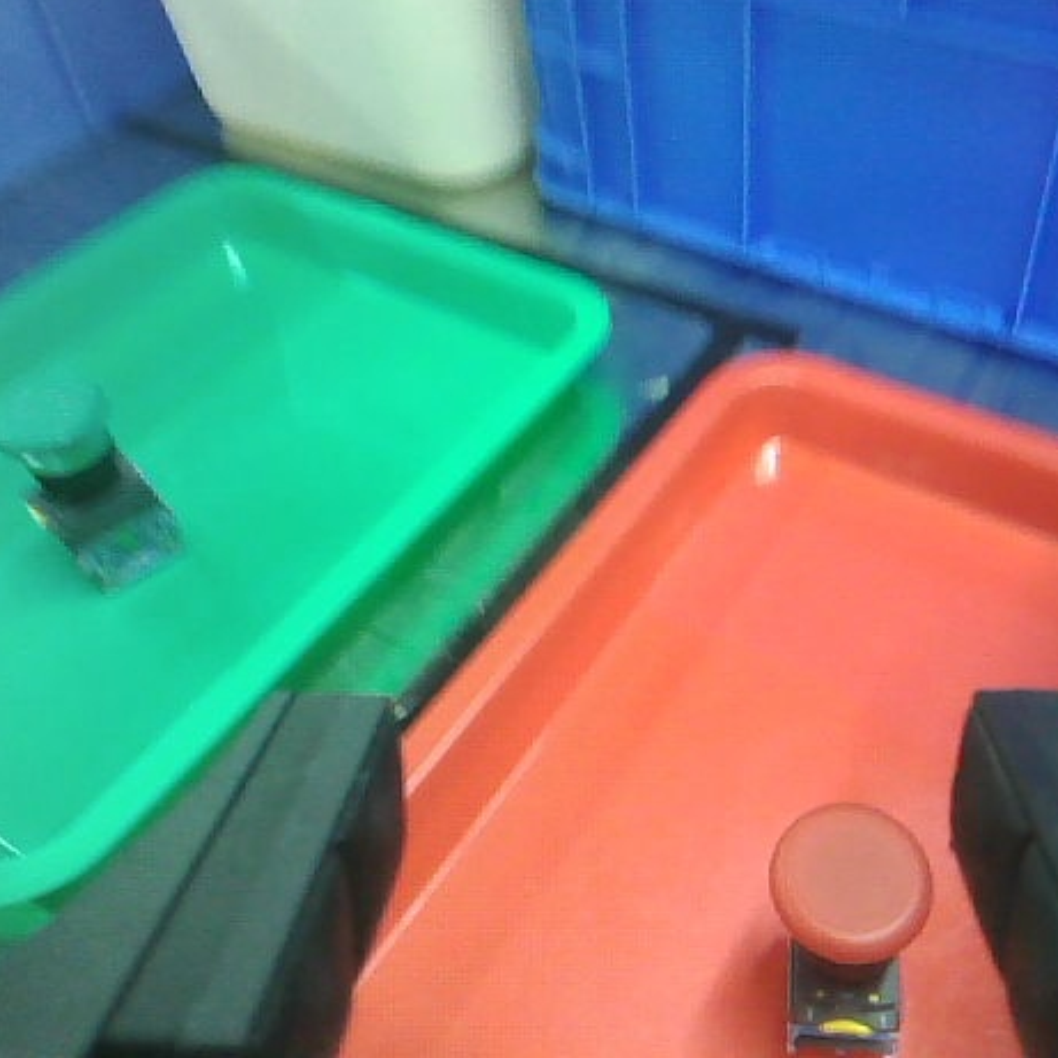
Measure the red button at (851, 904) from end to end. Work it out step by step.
Real size: about 3.6 cm
Endpoints: (851, 804), (851, 965)
Size in the image = 965 - 804 = 161 px
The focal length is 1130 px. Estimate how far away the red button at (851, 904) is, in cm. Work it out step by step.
Distance = focal length * real size / size in the image = 1130 * 3.6 / 161 = 25.3 cm
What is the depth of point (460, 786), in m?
0.36
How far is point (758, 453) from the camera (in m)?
0.47
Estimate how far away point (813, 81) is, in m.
0.49
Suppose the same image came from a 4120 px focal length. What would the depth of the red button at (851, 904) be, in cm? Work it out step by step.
Distance = focal length * real size / size in the image = 4120 * 3.6 / 161 = 92.1 cm
